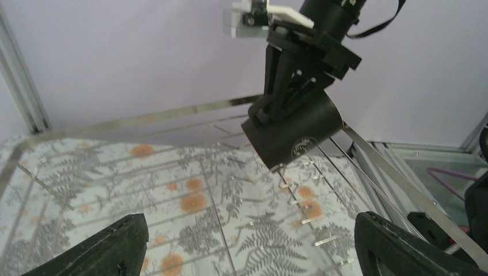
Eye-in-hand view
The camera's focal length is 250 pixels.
Which direction, left or right, aligns the end effector with the dark cup near (285,139)? Reply in plain English. From what I can see, right.
How far apart are the jaw tips and the dish rack near (243,221)? Answer in meters. Reply in plain English. I'd put it at 0.309 m.
What's the forward offset of the dark cup near (285,139) from the fingertips along the tool axis? Answer in meters. Reply in plain English. 0.204 m in the pointing direction.
